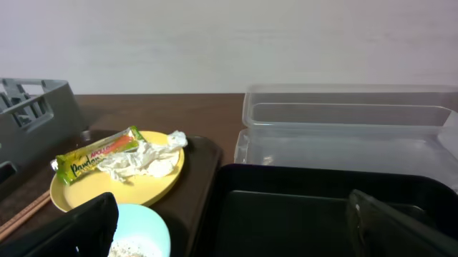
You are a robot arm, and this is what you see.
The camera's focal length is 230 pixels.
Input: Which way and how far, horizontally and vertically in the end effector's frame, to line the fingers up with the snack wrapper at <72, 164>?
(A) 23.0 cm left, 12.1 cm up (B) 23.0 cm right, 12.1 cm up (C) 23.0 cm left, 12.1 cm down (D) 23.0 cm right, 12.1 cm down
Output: C
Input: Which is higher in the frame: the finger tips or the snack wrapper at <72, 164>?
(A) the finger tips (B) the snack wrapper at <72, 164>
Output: B
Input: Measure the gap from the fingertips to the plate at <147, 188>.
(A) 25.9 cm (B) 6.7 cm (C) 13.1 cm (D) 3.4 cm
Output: A
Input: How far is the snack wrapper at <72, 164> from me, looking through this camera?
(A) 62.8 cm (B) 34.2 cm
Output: B
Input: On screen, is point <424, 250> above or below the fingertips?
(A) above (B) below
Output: B
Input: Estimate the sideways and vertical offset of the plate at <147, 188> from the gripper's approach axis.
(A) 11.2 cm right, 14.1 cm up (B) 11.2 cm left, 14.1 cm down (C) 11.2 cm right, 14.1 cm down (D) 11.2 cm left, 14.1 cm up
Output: B
